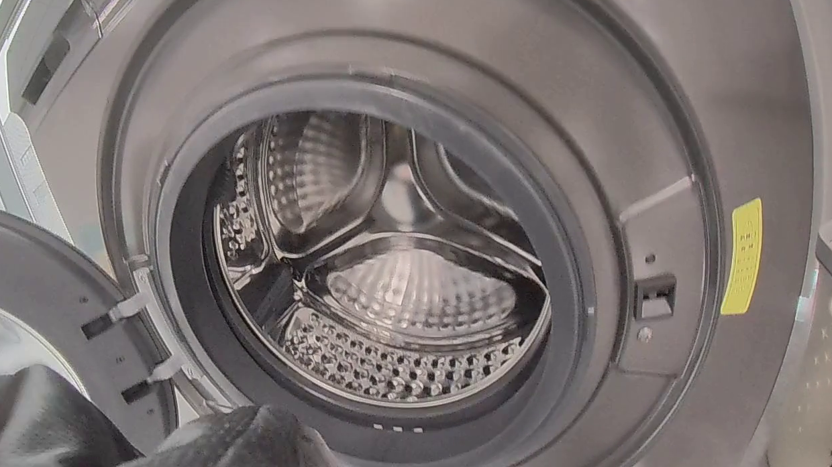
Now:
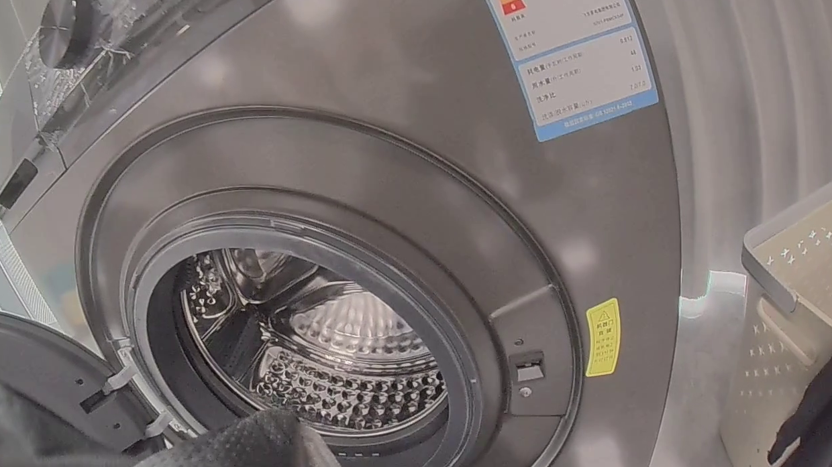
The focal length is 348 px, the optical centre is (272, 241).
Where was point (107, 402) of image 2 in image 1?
[113, 330]
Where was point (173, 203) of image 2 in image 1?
[224, 62]
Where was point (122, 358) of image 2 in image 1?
[137, 281]
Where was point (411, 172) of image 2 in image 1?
[536, 3]
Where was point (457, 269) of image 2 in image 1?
[587, 144]
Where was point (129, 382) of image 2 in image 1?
[142, 310]
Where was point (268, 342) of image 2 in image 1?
[299, 302]
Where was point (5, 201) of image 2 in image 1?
[31, 94]
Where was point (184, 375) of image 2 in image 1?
[206, 308]
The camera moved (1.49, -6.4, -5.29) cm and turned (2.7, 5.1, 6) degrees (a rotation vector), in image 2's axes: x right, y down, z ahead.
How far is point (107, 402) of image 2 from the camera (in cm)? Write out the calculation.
Same point in image 1: (113, 330)
Lens distortion: too large to triangulate
Estimated depth ~ 33.4 cm
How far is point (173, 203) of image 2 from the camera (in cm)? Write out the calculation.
Same point in image 1: (224, 62)
Lens distortion: too large to triangulate
Estimated depth ~ 24.6 cm
